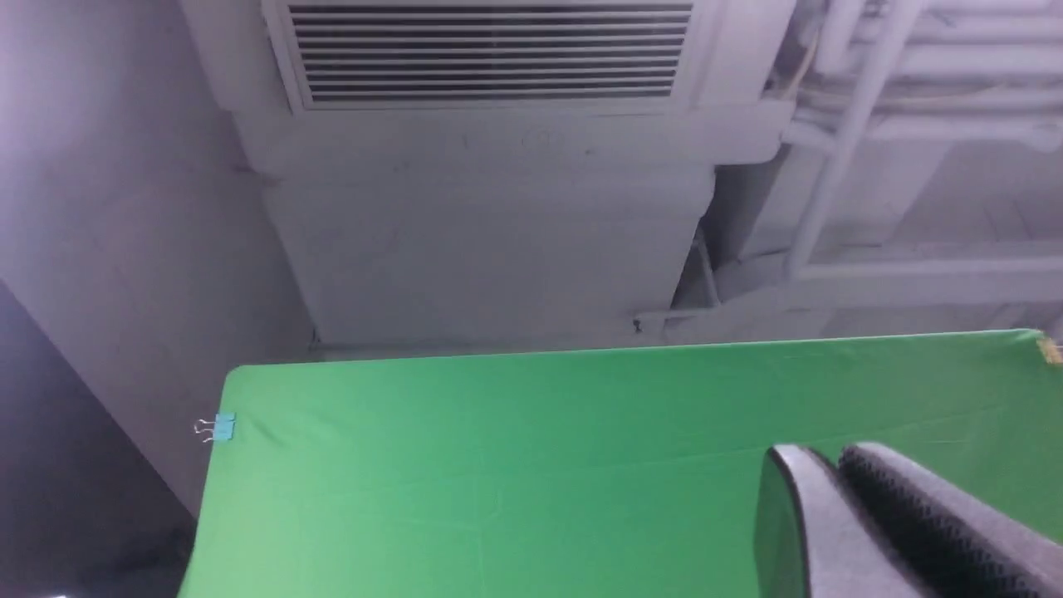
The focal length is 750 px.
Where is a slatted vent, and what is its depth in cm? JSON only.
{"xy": [393, 52], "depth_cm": 93.3}
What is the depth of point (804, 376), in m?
0.70
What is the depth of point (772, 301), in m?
1.38
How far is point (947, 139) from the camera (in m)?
1.12
